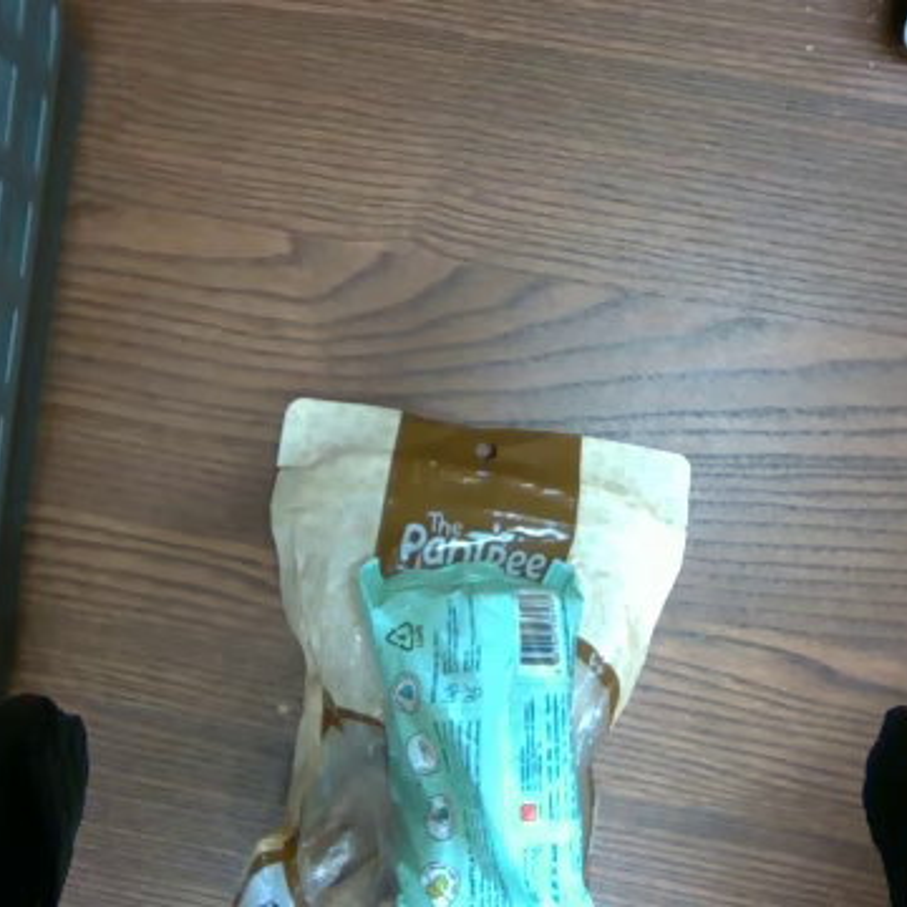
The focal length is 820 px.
(1) The snack pouch @ (490, 515), left or right of the fingertips, and how much? (in cm)
Solution: Roughly 1 cm right for the snack pouch @ (490, 515).
(2) Can you tell me the distance from the gripper's fingers to the teal packet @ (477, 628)? (in cm)
Solution: roughly 17 cm
